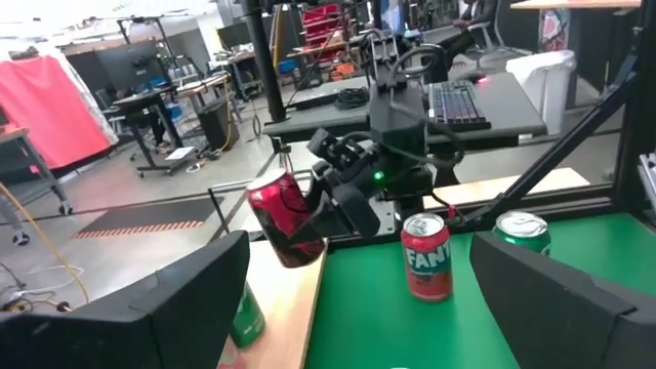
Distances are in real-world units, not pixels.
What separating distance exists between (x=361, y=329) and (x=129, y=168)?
16.461 feet

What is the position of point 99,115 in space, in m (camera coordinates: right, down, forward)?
(-3.383, -1.057, 4.813)

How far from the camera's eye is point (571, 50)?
2886 mm

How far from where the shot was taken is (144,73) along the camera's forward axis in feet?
11.66

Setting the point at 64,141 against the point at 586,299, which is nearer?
the point at 586,299

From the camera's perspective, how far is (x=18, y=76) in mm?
4068

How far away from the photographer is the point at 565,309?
6.9 centimetres

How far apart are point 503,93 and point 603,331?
3.937ft

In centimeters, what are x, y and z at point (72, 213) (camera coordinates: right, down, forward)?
(-287.9, 29.1, 365.5)

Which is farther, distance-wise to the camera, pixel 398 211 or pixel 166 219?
pixel 166 219

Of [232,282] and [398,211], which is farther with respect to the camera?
[398,211]

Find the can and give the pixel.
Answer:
(285,217)

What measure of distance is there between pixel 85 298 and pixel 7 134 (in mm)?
2043

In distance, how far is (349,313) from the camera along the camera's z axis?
1.677 ft

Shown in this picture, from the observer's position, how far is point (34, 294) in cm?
239.8

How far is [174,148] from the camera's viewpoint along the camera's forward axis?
4301mm

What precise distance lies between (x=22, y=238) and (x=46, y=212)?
773 mm

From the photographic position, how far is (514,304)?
0.279 feet
